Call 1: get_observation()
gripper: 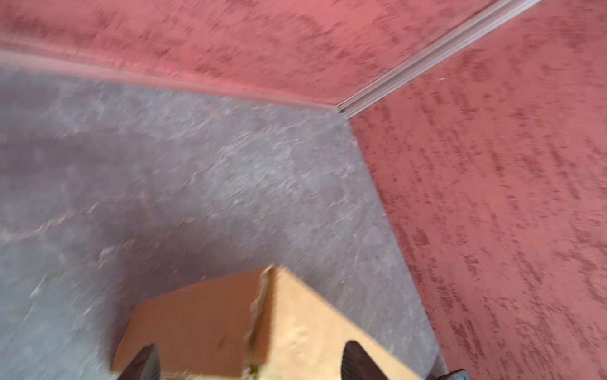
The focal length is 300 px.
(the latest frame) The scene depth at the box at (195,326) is 16.9 centimeters.
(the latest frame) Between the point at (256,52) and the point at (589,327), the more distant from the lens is the point at (589,327).
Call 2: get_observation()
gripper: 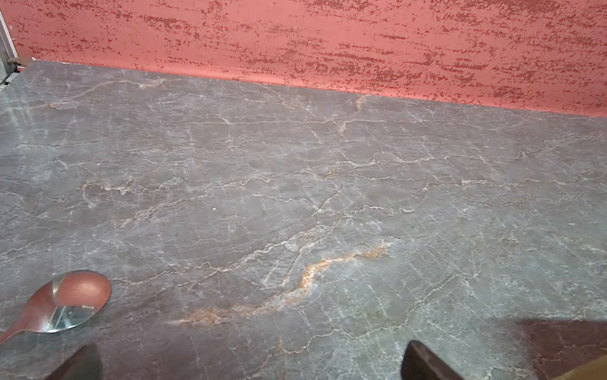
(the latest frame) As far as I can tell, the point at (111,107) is 30.2 centimeters from the camera.
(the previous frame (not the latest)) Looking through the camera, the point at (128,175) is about 27.4 centimeters away.
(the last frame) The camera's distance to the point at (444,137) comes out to 41.8 centimeters.
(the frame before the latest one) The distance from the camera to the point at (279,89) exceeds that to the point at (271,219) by 13.5 centimeters.
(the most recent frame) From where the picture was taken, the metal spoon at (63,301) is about 16.3 centimeters away.
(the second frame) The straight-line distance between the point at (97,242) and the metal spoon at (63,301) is 4.6 centimeters.
